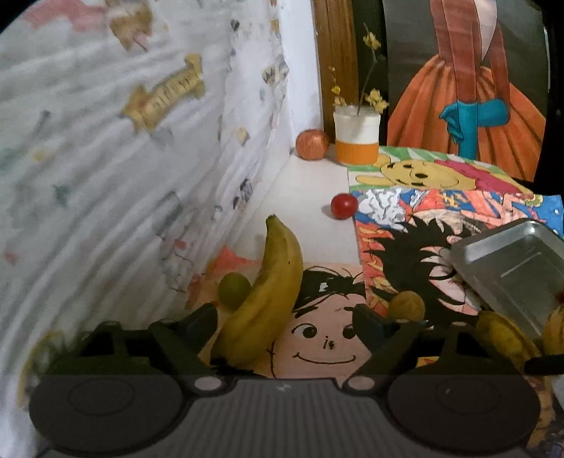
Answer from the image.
If we keep only the pixel columns to the right of the small red fruit at [343, 204]'s center, is the green fruit at [233, 290]'s center kept? Format: JSON
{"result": "no"}
If a gripper meant to grasp the leftmost of the small red fruit at [343, 204] or the yellow banana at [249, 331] in the image slipped onto the other one, which did it end up grasping? Format: JSON
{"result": "the small red fruit"}
Suppose the green fruit at [233, 290] and the small red fruit at [343, 204] traded spots. Would the green fruit at [233, 290] then be nearer the camera than the small red fruit at [343, 204]? Format: JSON
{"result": "no"}
If you rotated this photo by 180 degrees, would the green fruit at [233, 290] be the higher of the two, compared with the brownish round fruit at [312, 143]? Format: JSON
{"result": "yes"}
Would the small red fruit at [343, 204] lead if the small red fruit at [343, 204] and the yellow banana got reeled in toward the camera together? Format: JSON
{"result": "no"}
If the brownish round fruit at [312, 143] is ranked as more distant from the camera than the yellow banana, is that ranking correct or wrong? Format: JSON
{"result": "correct"}
